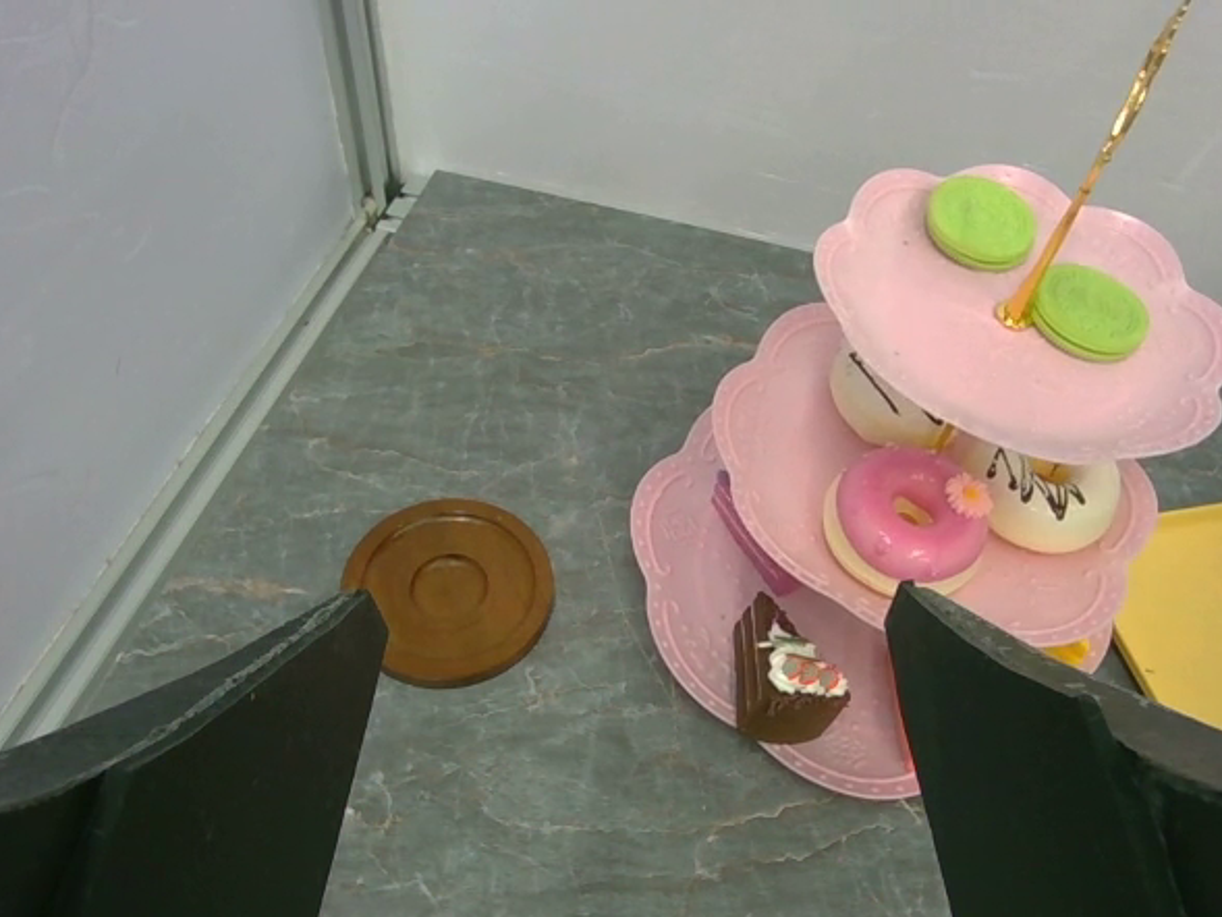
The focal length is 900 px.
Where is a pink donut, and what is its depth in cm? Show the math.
Position in the image: (913, 550)
Edges: (878, 450), (938, 580)
Apparent span = sqrt((938 - 878)^2 + (580 - 450)^2) = 143 px
Real span: about 6.1 cm
Distance = focal length * real span / apparent span = 900 * 6.1 / 143 = 38.4 cm
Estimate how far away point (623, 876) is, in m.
0.401
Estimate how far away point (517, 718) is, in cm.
43.9
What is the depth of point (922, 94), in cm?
58.0
